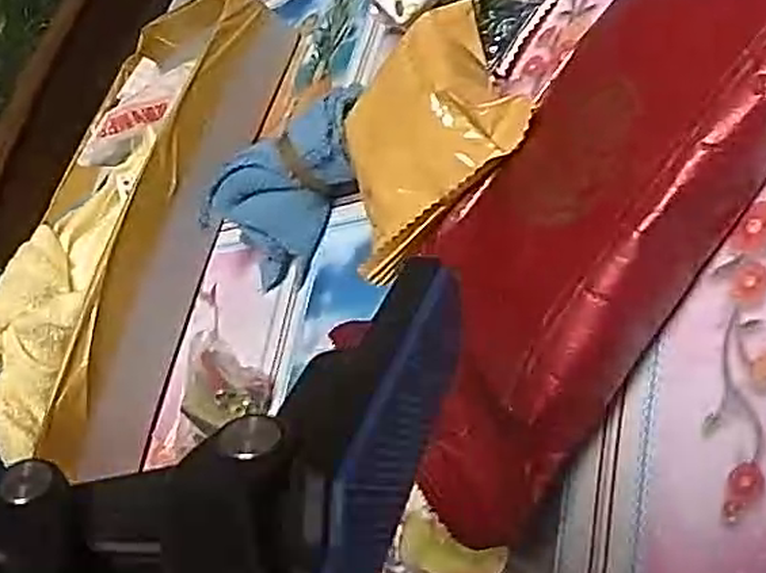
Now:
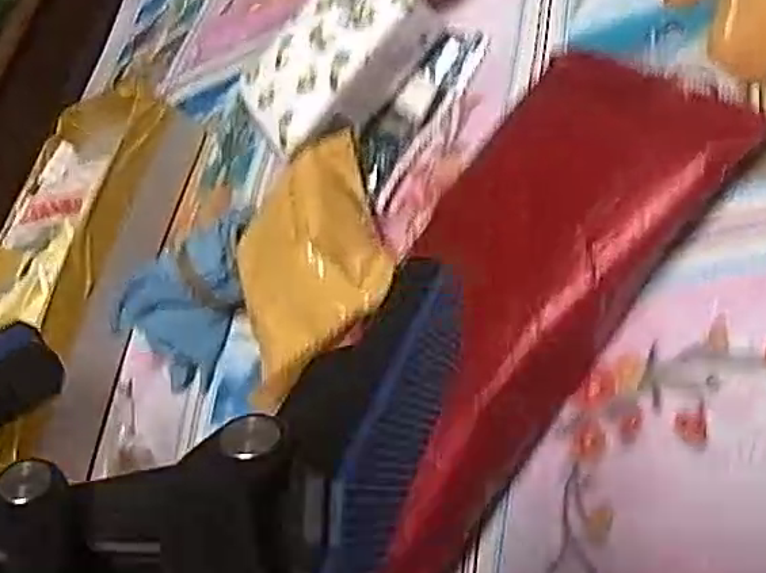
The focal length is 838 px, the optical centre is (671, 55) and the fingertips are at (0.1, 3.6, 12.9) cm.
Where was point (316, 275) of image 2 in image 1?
[443, 125]
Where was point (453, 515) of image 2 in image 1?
[600, 368]
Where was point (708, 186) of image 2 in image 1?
out of view
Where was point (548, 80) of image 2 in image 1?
out of view
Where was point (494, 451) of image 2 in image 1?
[644, 296]
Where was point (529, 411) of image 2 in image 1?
[687, 248]
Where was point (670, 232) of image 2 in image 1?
out of view
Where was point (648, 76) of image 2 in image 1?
out of view
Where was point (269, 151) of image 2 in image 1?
[379, 26]
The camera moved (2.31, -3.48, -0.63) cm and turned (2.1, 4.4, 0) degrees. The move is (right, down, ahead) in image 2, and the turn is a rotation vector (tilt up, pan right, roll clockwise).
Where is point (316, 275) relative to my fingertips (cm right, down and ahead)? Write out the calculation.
In image 1: (443, 125)
Lens distortion: too large to triangulate
Estimated depth ≈ 21.5 cm
Right of the camera ≈ -10.0 cm
Down from the camera ≈ 6.2 cm
From the fingertips = (right, down, depth) − fingertips = (-10.0, 6.2, 21.5) − (0.1, 3.6, 12.9) = (-10.1, 2.6, 8.6) cm
If I closed now, would that point be between the fingertips? no
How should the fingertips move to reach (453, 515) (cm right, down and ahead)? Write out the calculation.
In image 1: (600, 368)
Lens distortion: too large to triangulate
Estimated depth ≈ 16.7 cm
Right of the camera ≈ -5.0 cm
Down from the camera ≈ 10.6 cm
From the fingertips = (right, down, depth) − fingertips = (-5.0, 10.6, 16.7) − (0.1, 3.6, 12.9) = (-5.1, 7.0, 3.8) cm
If I closed now, would that point be between the fingertips? no
